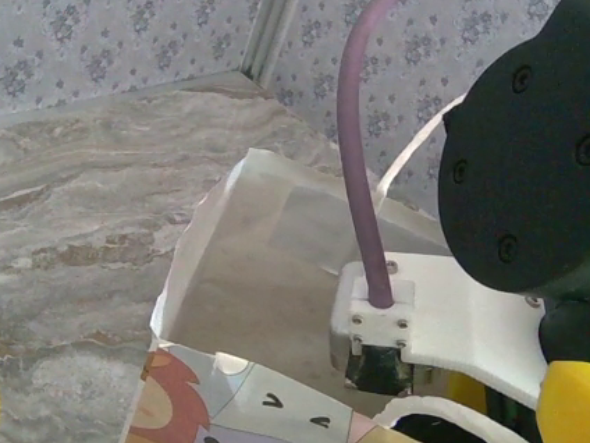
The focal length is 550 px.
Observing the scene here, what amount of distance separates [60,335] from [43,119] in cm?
30.7

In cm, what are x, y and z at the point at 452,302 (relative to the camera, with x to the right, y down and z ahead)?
(5.6, 2.9, 20.2)

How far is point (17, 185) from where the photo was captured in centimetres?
53.9

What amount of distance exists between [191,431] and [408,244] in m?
0.123

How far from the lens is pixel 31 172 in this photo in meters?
0.561

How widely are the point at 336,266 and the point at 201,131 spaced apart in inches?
20.29

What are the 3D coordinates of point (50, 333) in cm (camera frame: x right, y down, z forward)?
(-19.9, 9.1, 43.8)

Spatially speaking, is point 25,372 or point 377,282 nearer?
point 377,282

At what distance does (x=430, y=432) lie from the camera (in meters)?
0.181

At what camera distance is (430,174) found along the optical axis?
836mm

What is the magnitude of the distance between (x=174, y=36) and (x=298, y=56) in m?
0.227

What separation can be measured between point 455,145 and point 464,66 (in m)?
0.667

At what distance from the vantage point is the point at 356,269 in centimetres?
21.5

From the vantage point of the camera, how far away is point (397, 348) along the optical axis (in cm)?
18.8

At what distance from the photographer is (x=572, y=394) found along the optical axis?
8.9 cm

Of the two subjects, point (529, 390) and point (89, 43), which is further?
point (89, 43)

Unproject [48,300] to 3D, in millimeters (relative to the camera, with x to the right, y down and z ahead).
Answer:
(-212, 67, 458)

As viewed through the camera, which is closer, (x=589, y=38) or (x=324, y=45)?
(x=589, y=38)

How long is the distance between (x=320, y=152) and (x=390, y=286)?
616mm

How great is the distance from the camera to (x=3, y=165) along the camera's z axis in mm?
553

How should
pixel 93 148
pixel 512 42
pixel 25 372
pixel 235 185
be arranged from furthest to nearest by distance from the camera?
1. pixel 512 42
2. pixel 93 148
3. pixel 25 372
4. pixel 235 185

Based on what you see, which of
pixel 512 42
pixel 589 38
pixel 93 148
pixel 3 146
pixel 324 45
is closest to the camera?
pixel 589 38

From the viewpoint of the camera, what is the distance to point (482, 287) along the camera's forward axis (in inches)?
8.25
